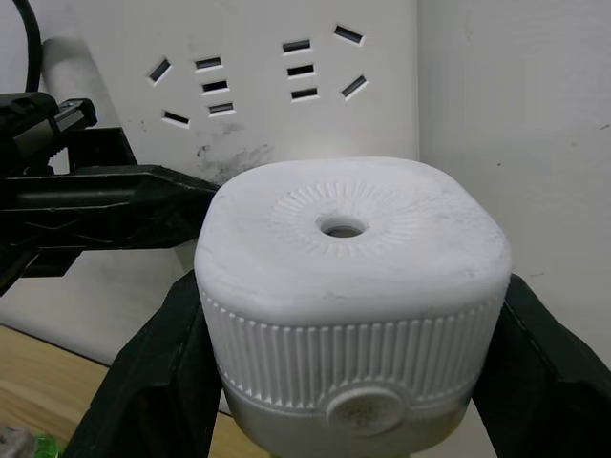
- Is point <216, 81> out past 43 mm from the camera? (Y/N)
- Y
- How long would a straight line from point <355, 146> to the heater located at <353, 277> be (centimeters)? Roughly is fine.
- 6 cm
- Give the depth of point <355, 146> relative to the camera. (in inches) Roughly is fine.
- 4 in
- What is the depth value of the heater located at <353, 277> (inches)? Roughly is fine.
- 2 in
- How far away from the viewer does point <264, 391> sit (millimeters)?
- 64 mm
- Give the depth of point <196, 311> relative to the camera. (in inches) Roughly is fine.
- 3 in
